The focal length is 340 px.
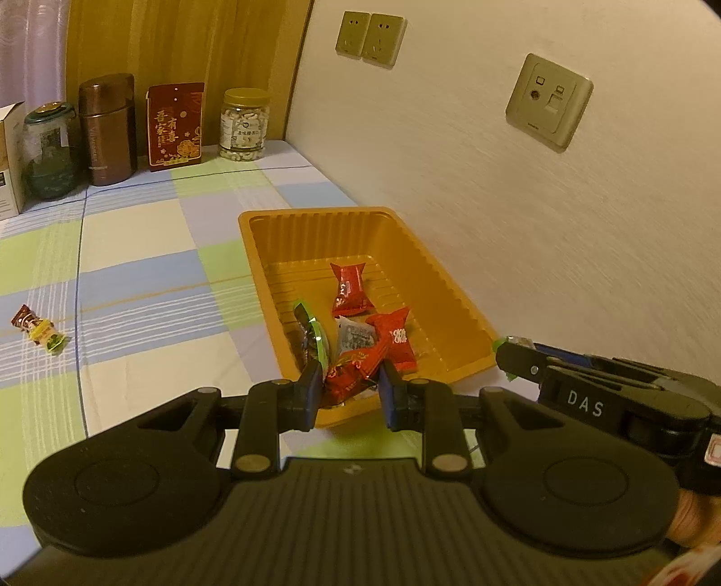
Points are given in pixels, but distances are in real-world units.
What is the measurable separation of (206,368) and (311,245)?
0.213 m

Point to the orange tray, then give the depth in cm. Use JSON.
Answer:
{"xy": [450, 288], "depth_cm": 37.0}

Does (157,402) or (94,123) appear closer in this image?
(157,402)

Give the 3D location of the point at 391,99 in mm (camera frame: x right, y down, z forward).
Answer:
(64, -293, 473)

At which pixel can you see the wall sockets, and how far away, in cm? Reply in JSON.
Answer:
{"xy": [370, 38], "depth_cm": 45.8}

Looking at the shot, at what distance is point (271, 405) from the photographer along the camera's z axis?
0.088 meters

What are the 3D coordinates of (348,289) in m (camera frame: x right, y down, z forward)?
(-0.004, 0.005, 0.388)

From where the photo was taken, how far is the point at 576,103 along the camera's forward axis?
0.837 feet

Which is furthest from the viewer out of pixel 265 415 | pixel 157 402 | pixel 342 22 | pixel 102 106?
pixel 342 22

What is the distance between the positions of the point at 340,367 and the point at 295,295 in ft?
0.838

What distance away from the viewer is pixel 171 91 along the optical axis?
461mm

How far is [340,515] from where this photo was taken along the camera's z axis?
0.156ft

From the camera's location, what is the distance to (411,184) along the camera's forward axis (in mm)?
489

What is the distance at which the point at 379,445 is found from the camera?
0.925 ft

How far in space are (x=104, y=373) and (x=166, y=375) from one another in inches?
2.77

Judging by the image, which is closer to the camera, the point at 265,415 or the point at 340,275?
the point at 265,415

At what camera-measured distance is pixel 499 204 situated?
377 millimetres

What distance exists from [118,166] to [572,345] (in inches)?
30.05

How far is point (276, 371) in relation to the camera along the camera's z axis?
1.047 ft
